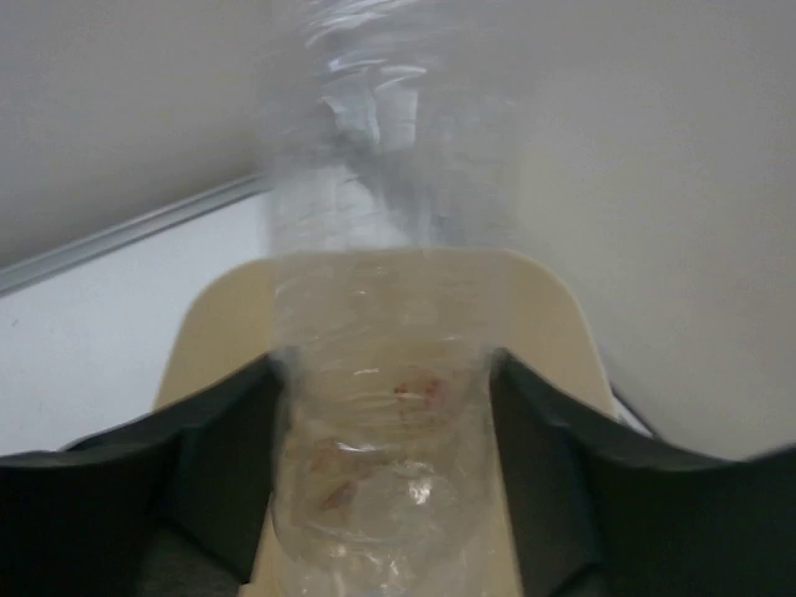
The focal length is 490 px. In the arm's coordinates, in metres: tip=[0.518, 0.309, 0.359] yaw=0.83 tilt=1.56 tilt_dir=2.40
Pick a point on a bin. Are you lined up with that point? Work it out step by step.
Bin: pixel (555, 330)
Going straight down, the gripper lands at: (389, 376)
Error right in the image ≈ 0.086 m
Error up in the image ≈ 0.070 m
Image right, in the arm's axes = (cos(yaw), sin(yaw)) = (cos(0.83), sin(0.83)) = (0.675, 0.738)
Image up, in the arm's axes = (-sin(yaw), cos(yaw)) = (-0.738, 0.675)
Move = error right * image right + error up * image up = 0.086 * (0.675, 0.738) + 0.070 * (-0.738, 0.675) = (0.006, 0.111) m
Goal = tip + move = (0.518, 0.309) + (0.006, 0.111) = (0.524, 0.420) m
Length of the move = sqrt(0.006^2 + 0.111^2) = 0.111 m
Lined up (within 0.02 m)? 0.111 >= 0.02, so no
